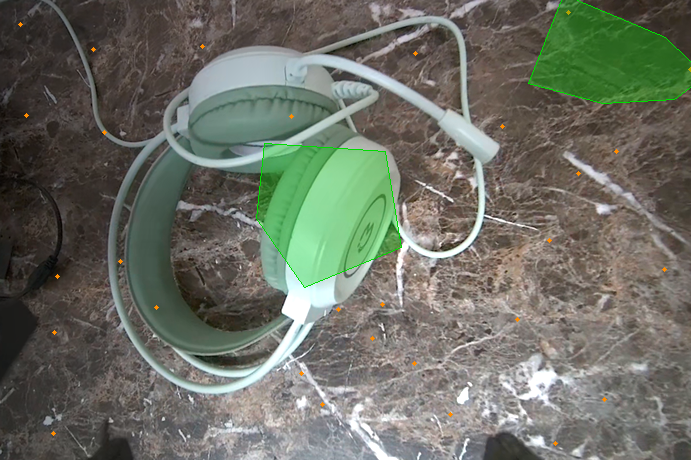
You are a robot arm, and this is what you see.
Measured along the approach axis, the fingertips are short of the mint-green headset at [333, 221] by 10.6 cm.
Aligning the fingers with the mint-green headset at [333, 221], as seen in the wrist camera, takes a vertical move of 1.7 cm up.
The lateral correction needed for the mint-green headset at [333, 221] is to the right.
